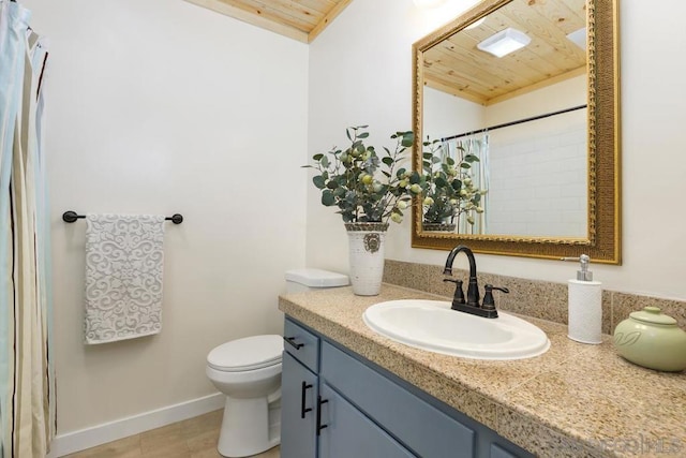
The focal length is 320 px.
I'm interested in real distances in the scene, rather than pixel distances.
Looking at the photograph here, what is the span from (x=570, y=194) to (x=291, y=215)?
5.40ft

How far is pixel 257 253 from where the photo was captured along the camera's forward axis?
2107 mm

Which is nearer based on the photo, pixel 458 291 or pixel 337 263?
pixel 458 291

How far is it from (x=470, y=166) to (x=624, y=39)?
536 millimetres

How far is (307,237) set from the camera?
229 centimetres

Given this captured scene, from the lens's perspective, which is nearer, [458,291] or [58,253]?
[458,291]

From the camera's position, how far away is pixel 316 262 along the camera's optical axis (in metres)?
2.17

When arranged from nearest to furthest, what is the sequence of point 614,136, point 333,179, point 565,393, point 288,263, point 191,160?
point 565,393, point 614,136, point 333,179, point 191,160, point 288,263

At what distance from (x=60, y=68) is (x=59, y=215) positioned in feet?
2.34

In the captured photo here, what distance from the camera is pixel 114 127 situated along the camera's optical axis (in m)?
1.68

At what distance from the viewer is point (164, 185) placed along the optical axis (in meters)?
1.81

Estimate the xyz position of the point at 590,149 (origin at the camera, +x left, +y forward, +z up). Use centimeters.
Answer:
(-70, 91, 22)

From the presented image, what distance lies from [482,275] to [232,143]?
5.34 feet

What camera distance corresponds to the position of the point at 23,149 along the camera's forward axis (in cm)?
110

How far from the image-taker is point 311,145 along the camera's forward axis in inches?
89.4

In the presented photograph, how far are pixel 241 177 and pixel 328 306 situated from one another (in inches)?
48.3

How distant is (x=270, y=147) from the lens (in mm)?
2156

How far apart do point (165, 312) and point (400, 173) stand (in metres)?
1.49

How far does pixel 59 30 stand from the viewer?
1570 mm

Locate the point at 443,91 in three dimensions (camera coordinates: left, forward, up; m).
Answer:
(-0.43, 1.38, 0.58)

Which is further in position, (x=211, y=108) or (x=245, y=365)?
(x=211, y=108)

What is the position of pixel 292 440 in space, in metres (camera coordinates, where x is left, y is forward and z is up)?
(0.19, 1.21, -0.79)

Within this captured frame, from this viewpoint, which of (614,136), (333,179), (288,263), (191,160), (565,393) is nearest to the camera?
(565,393)
